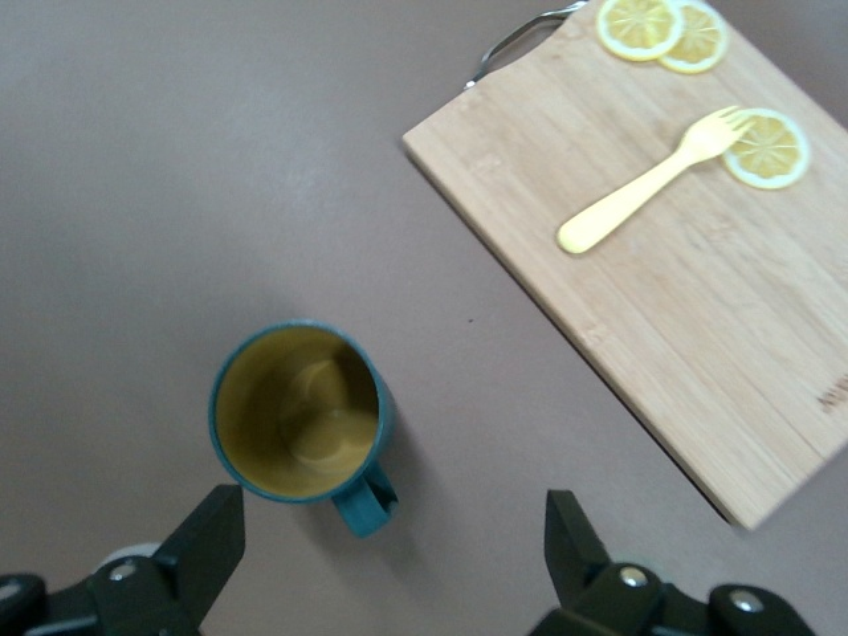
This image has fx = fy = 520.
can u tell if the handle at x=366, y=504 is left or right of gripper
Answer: left
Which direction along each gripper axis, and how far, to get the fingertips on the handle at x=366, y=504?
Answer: 1.8 cm to the left, 2.8 cm down and 7.1 cm forward
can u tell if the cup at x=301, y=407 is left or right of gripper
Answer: left
